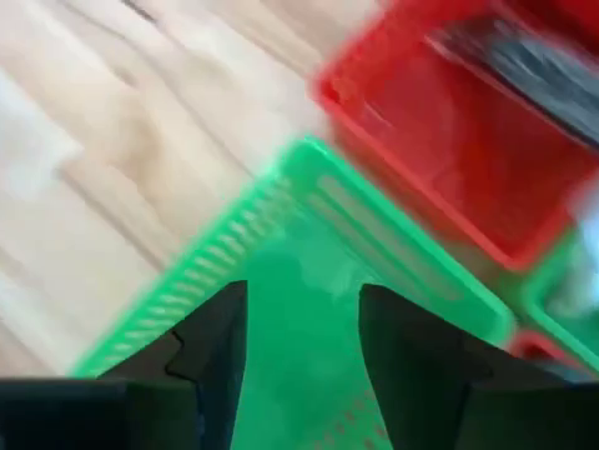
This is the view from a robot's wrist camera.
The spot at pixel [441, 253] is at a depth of 6.4 inches.
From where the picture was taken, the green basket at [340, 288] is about 8.4 inches away.
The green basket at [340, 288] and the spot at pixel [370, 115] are 3.8 inches apart.
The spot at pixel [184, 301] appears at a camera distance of 6.9 inches.
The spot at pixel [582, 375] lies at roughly 6.4 inches from the camera.
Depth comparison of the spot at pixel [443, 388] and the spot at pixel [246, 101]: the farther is the spot at pixel [246, 101].
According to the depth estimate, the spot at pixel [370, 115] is 9.0 inches from the camera.
